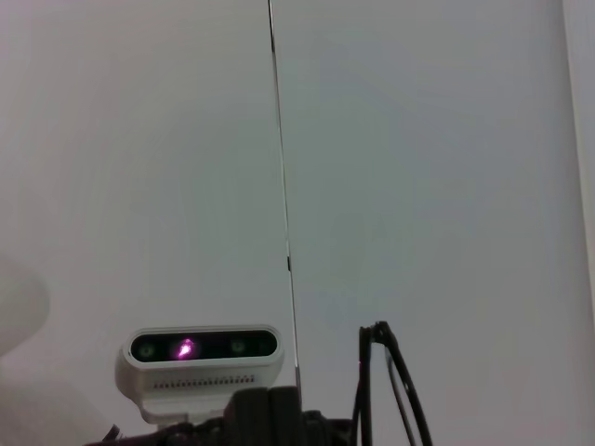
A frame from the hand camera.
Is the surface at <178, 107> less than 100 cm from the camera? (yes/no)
Yes
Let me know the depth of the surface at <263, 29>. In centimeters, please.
The picture puts the surface at <263, 29> at a depth of 81.2 cm.
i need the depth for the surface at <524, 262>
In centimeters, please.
From the look of it, the surface at <524, 262> is 83.4 cm from the camera.
